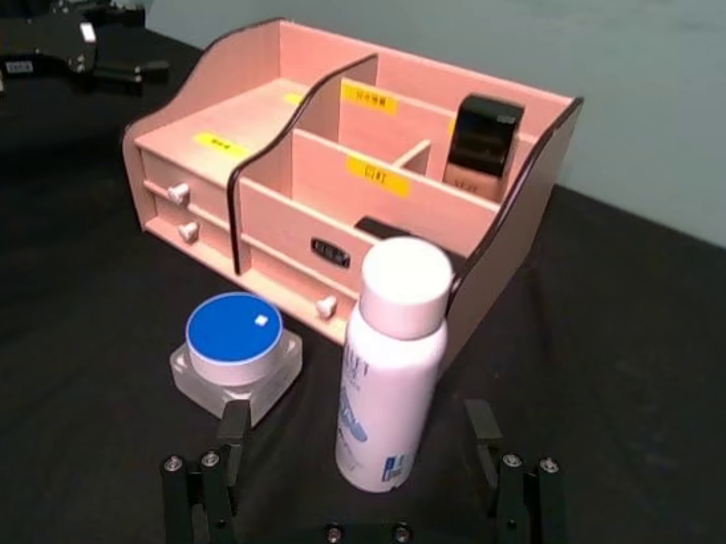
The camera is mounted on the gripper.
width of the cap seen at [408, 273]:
1.3 inches.
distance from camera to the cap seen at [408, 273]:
8.0 inches.
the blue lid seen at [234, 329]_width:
2.1 inches.
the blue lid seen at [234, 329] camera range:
11.5 inches.
